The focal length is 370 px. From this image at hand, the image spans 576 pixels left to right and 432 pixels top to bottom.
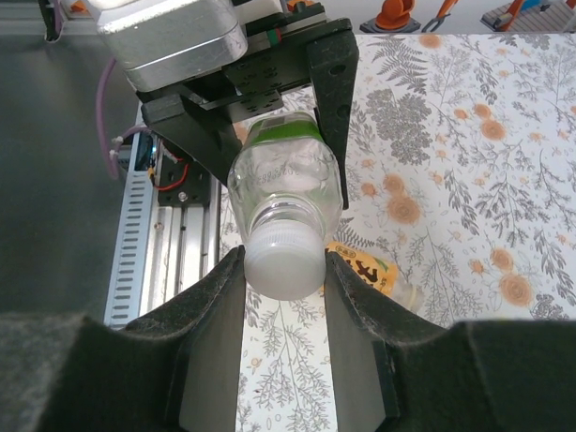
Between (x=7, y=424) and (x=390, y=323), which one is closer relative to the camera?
(x=7, y=424)

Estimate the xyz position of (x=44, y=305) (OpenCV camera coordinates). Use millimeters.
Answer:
(-295, 109, 447)

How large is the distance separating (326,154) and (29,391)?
16.8cm

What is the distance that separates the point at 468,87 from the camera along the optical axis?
624mm

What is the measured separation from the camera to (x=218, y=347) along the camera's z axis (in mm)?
86

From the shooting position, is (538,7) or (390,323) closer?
(390,323)

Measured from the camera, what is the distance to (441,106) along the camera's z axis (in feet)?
1.977

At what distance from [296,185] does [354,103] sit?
1.564 feet

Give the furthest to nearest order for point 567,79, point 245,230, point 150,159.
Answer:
point 567,79 → point 150,159 → point 245,230

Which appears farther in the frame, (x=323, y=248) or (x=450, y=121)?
(x=450, y=121)

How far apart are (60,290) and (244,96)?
38.7cm

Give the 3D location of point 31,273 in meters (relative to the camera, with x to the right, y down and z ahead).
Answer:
(-0.323, 0.072, 0.464)

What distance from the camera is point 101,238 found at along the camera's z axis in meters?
0.486

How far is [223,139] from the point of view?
8.27 inches

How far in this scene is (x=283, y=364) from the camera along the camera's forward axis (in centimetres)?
42.4

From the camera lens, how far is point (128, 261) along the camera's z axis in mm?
473

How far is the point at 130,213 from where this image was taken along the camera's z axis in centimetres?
50.4

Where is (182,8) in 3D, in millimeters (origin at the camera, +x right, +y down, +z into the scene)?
(-31, -61, 107)

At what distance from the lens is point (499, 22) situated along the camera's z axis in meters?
0.747

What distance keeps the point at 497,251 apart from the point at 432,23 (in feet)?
1.654

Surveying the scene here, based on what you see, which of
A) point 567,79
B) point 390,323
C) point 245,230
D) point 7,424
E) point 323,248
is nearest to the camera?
point 7,424

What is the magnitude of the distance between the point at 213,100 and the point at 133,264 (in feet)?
1.068

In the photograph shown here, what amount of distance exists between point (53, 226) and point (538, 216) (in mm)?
671
